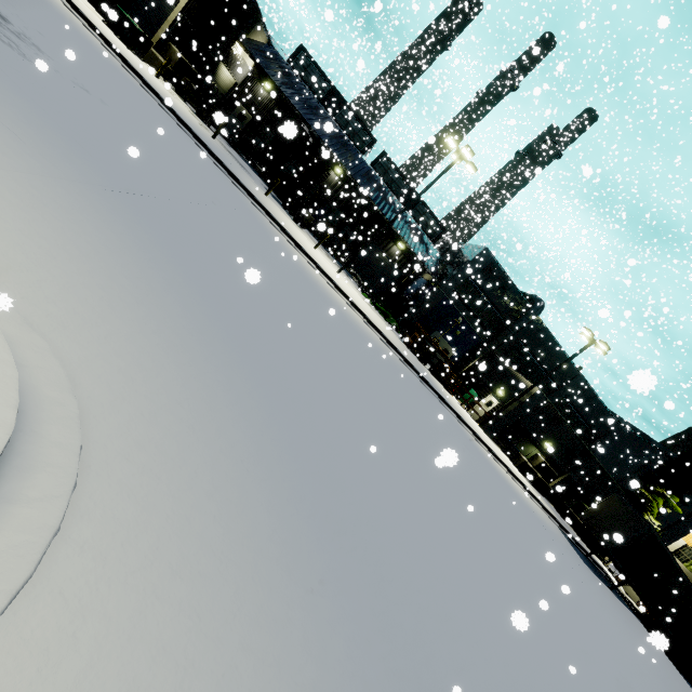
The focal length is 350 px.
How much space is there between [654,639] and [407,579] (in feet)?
8.29

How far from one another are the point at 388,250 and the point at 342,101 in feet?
49.6

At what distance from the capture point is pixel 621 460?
2078 inches

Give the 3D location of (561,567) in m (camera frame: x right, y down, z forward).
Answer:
(8.21, 8.41, 13.16)

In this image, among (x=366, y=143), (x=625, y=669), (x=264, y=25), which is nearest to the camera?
(x=625, y=669)

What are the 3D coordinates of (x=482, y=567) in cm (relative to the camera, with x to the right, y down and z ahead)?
(253, 408, 639)

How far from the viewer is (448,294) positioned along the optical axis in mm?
30500

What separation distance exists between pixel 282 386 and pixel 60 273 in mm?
2820

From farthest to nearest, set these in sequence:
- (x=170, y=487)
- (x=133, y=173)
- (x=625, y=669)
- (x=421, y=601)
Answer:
1. (x=625, y=669)
2. (x=133, y=173)
3. (x=421, y=601)
4. (x=170, y=487)

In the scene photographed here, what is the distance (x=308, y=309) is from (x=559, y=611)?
992 centimetres

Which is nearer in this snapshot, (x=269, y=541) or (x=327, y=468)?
(x=269, y=541)

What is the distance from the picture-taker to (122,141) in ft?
23.5

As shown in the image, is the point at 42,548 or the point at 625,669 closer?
the point at 42,548

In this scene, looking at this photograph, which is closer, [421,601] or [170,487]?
[170,487]

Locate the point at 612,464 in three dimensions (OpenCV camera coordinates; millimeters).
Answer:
(40995, 18211, 53219)

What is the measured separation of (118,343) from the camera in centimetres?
306

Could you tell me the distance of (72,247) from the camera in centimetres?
348

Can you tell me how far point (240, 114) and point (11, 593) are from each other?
126 ft

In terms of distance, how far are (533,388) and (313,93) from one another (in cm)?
3365

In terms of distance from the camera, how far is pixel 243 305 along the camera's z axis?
6082 millimetres

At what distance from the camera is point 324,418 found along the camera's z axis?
17.8 feet

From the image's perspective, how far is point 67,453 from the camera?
2021mm

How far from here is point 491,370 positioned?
3045 centimetres
